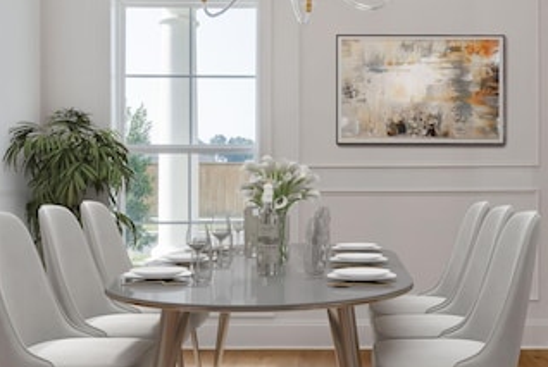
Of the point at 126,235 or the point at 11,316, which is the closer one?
the point at 11,316

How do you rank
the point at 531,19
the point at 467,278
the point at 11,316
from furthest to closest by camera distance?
the point at 531,19 → the point at 467,278 → the point at 11,316

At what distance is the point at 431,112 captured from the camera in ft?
16.3

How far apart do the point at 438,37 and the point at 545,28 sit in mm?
707

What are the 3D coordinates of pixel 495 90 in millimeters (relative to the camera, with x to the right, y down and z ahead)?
(1442, -607, 4938)

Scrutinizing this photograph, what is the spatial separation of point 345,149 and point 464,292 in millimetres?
1839

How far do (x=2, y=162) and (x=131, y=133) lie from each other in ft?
3.09

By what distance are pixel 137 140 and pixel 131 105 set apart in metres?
0.23

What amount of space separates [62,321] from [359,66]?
2.74m

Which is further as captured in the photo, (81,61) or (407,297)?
(81,61)

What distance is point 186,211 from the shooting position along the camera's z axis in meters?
5.27

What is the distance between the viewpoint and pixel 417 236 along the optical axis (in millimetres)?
5017

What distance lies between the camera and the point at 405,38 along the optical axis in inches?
196

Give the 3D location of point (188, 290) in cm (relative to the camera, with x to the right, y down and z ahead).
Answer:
(-26, 34, 250)

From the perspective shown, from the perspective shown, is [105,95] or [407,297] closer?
[407,297]

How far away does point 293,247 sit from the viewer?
12.8ft

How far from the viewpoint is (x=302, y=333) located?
5085mm

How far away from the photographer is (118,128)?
17.2 ft

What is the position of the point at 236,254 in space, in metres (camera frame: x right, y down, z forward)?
(-0.16, 0.32, 3.56)

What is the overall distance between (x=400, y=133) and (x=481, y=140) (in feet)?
1.74

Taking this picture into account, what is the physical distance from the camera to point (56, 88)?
5186 millimetres

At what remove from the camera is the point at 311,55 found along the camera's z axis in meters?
5.05

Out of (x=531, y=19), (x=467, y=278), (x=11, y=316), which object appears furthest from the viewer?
(x=531, y=19)
